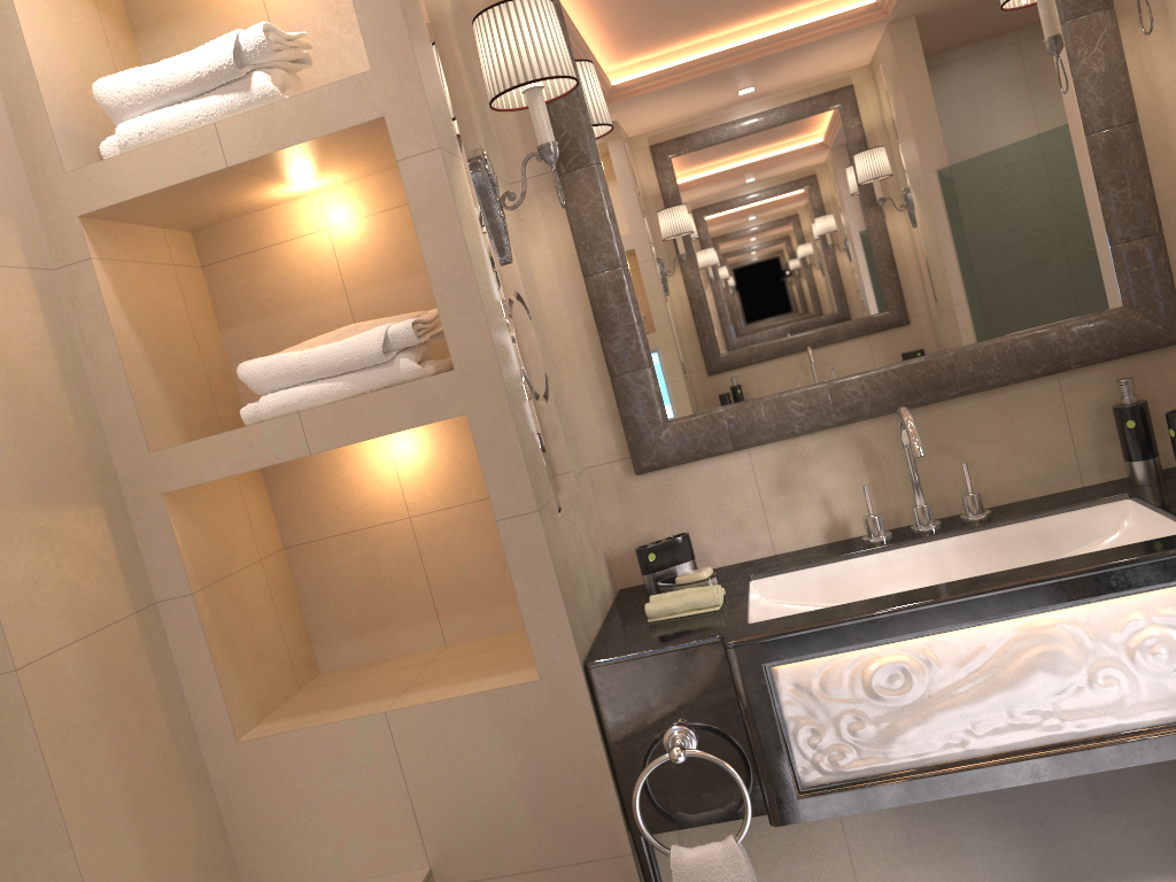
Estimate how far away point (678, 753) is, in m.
1.712
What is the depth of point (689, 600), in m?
1.940
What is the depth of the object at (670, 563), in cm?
215.4
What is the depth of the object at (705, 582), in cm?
206.1
